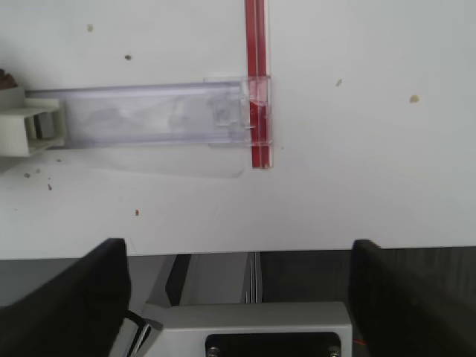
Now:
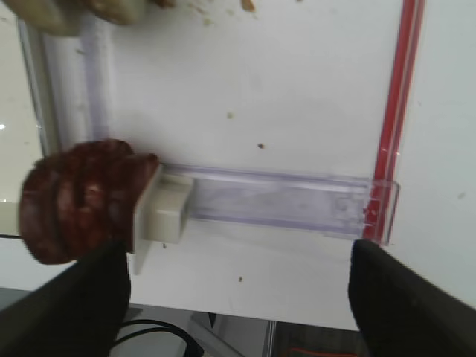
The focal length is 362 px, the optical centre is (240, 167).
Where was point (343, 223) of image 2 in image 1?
[227, 130]
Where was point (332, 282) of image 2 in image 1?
[231, 200]
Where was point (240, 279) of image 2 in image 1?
[136, 212]
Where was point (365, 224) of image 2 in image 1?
[249, 127]
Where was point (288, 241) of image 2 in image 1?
[177, 160]
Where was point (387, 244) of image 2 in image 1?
[273, 147]
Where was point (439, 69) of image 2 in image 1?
out of view
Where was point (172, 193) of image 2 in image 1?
[27, 109]
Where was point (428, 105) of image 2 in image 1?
out of view
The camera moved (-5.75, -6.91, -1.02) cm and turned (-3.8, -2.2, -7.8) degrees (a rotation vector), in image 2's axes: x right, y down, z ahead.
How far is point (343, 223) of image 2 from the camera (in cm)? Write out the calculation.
Match in image 1: (227, 130)
Lens distortion: small
Without the rotation = (227, 130) rotated by (3.8, 2.2, 7.8) degrees = (248, 105)
Shift in y = 105 - 223 = -118 px
Pixels from centre = 105 - 167 = -62 px
Depth = (focal length * move down - pixels from centre * move ahead) / shift = (362 * (-6.91) - (-62) * (-1.02)) / (-118) = (-2501.42 - 63.24) / (-118) = -2564.66 / (-118) = 21.7 cm
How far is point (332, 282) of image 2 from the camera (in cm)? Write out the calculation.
Match in image 1: (231, 200)
Lens distortion: small
Without the rotation = (231, 200) rotated by (3.8, 2.2, 7.8) degrees = (242, 175)
Shift in y = 175 - 282 = -107 px
Pixels from centre = 175 - 167 = 8 px
Depth = (focal length * move down - pixels from centre * move ahead) / shift = (362 * (-6.91) - 8 * (-1.02)) / (-107) = (-2501.42 - (-8.16)) / (-107) = -2493.26 / (-107) = 23.3 cm
